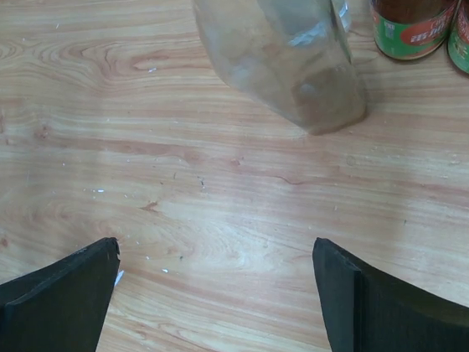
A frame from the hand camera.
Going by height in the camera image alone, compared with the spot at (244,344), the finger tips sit higher.
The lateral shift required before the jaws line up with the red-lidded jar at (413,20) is 11.4 centimetres to the right.
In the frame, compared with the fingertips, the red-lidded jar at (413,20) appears higher.
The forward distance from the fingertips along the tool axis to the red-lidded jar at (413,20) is 13.5 centimetres.
